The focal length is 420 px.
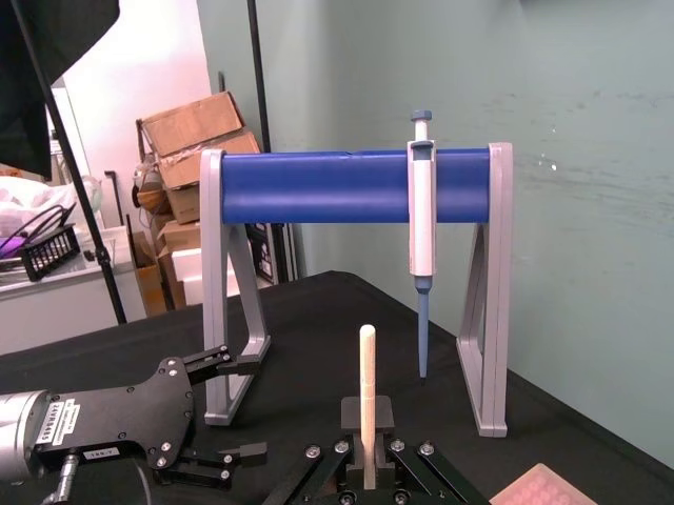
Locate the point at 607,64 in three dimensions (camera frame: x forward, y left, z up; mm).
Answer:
(583, -377, 277)

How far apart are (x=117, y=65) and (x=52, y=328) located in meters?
1.716

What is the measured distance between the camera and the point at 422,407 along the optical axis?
45.2 centimetres

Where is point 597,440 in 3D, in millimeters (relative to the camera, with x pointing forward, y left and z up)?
(397, -248, -176)

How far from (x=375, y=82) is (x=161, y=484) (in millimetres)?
999

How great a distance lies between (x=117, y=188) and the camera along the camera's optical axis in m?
2.340

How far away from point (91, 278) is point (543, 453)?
1.082 meters

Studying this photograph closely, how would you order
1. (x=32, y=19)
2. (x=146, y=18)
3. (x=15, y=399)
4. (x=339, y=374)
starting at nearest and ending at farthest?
1. (x=15, y=399)
2. (x=339, y=374)
3. (x=32, y=19)
4. (x=146, y=18)

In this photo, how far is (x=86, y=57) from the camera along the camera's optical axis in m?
2.117

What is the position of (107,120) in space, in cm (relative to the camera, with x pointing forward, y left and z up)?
(224.1, 127.1, 75.7)

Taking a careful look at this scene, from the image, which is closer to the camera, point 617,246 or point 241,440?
point 241,440

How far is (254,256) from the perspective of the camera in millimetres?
1843

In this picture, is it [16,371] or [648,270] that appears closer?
[16,371]

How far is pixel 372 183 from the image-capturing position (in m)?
0.391

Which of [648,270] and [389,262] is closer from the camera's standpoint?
[648,270]

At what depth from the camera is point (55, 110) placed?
0.919m

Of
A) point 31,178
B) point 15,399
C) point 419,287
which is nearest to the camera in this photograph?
point 15,399

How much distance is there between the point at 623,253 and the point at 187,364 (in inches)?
24.66

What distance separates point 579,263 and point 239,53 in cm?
175.6

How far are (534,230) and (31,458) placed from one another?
0.750 meters

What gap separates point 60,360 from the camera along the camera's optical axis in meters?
0.564

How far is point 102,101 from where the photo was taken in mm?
2204

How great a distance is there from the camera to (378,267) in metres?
1.247
